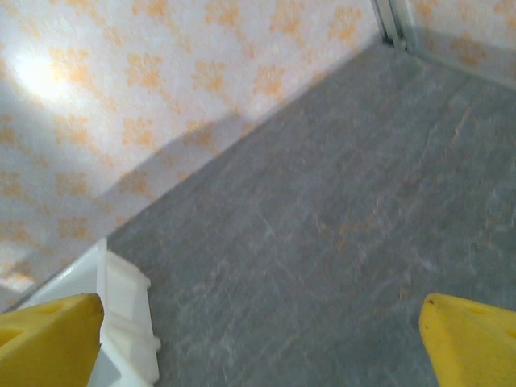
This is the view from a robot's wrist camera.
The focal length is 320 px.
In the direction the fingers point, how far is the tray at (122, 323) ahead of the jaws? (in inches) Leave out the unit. 5.7
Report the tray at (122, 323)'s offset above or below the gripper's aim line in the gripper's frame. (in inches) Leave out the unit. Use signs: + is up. -6.8
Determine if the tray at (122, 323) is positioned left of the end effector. Yes.
